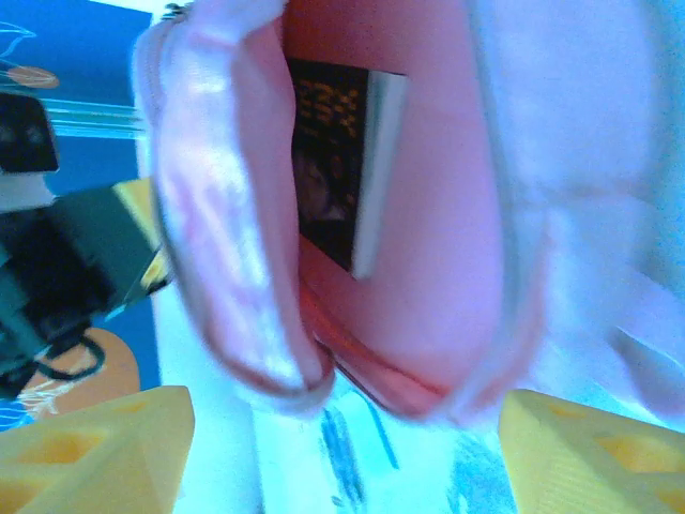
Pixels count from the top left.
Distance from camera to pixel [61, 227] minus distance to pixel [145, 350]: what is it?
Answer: -48.2 cm
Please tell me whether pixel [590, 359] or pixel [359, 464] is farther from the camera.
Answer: pixel [359, 464]
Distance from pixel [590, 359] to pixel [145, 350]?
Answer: 67.6 cm
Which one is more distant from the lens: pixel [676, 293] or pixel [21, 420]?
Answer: pixel [21, 420]
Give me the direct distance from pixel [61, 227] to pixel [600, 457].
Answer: 23.8 cm
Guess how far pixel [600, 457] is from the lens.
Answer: 6.3 cm
